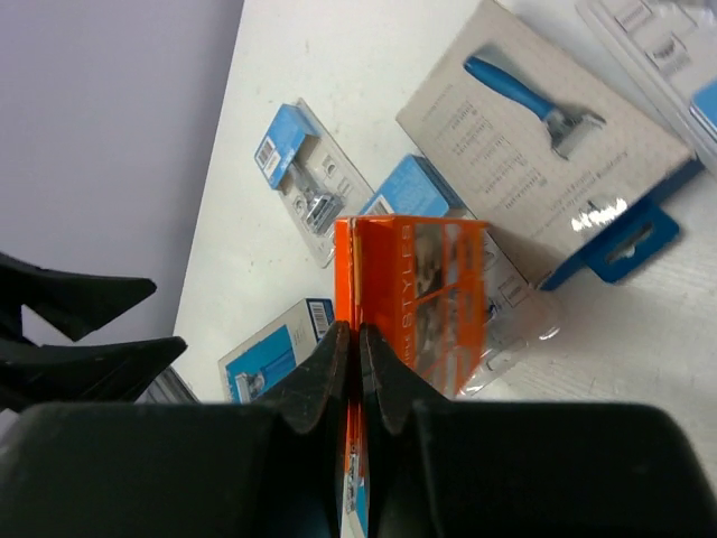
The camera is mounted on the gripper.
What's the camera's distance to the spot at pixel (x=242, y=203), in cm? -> Roughly 61.2 cm.
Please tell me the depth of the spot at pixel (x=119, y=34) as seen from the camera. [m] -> 0.605 m from the camera.
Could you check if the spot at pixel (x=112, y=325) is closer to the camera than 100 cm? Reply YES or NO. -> YES
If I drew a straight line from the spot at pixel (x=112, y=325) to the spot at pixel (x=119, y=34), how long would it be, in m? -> The distance is about 0.438 m.
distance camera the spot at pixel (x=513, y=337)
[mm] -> Roughly 321 mm from the viewpoint.
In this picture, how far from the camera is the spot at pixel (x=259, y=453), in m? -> 0.039 m, roughly.
